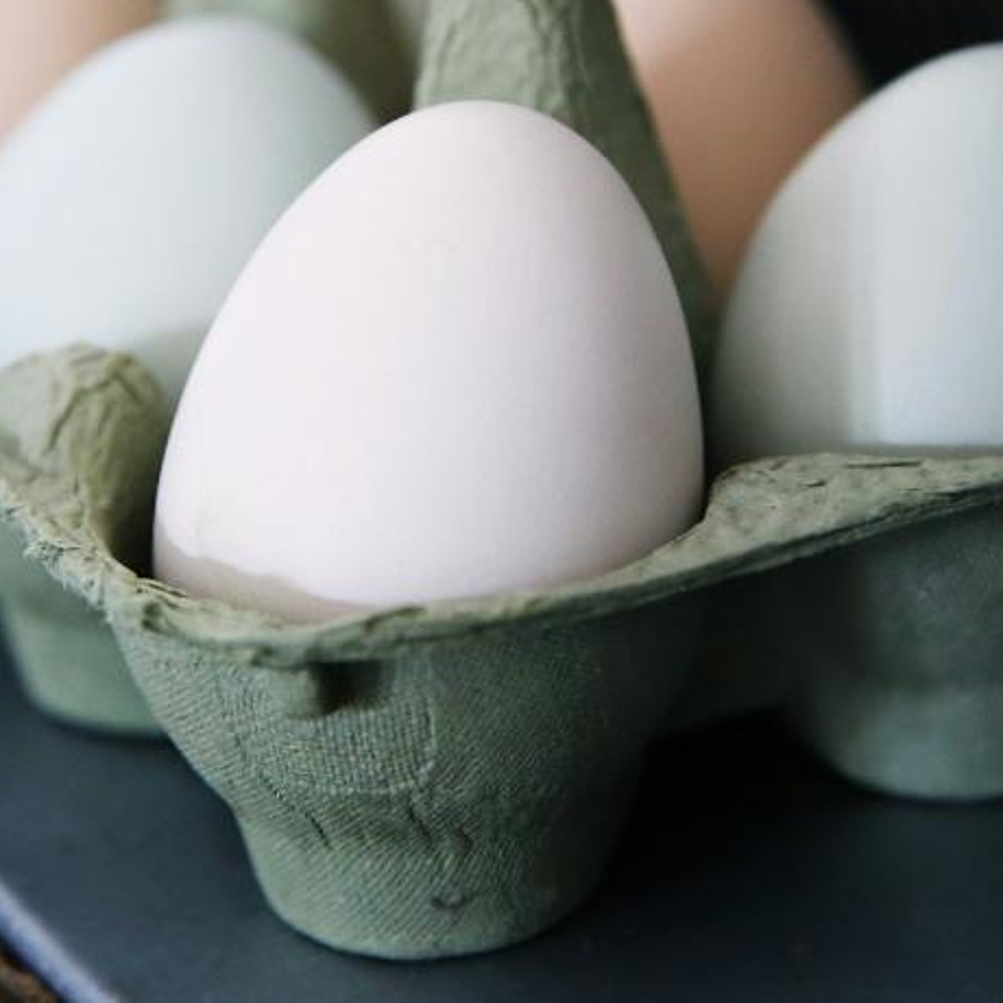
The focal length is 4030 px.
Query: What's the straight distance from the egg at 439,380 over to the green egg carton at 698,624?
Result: 3.7 centimetres
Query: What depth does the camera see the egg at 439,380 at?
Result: 33.4 centimetres
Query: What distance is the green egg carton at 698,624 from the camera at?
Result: 35.3 centimetres
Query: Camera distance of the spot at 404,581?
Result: 33.4 centimetres
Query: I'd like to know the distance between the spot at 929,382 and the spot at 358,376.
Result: 5.2 centimetres
